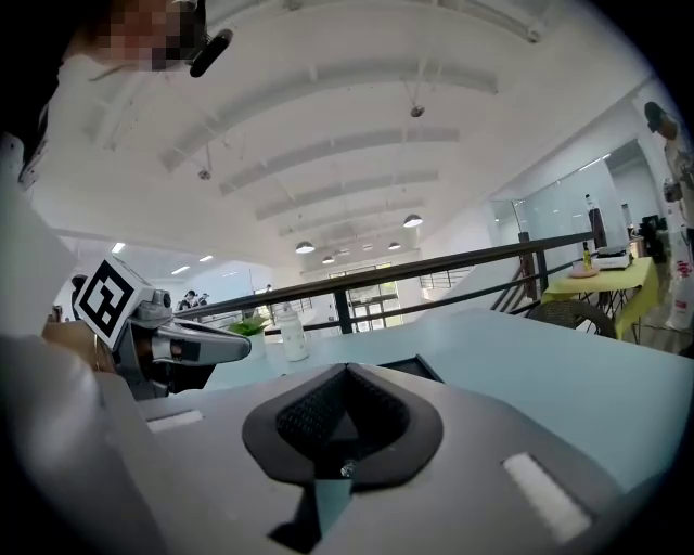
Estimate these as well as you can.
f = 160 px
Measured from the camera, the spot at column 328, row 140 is 104.3 in away.
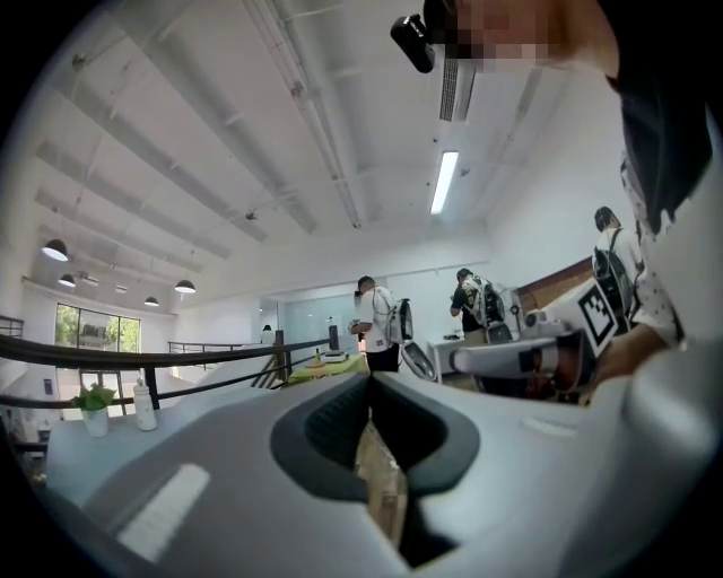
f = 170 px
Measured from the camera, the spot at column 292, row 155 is 84.2 in away.
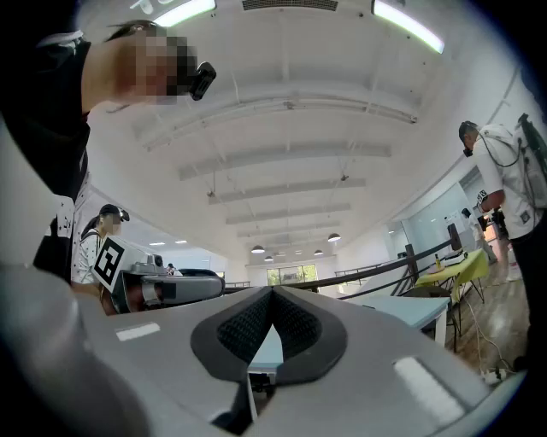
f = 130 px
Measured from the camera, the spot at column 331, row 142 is 104.5 in away.
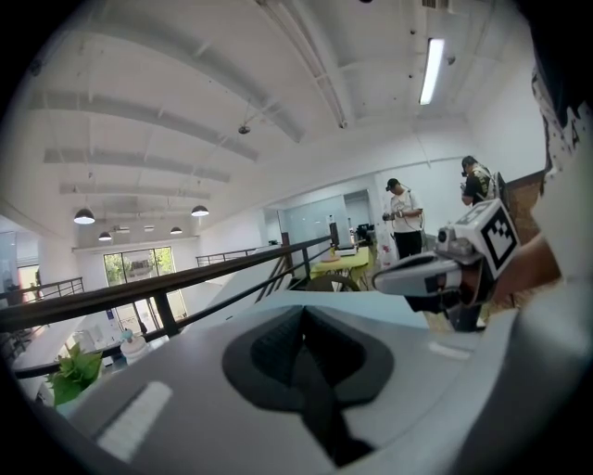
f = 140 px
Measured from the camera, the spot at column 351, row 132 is 109.6 in away.
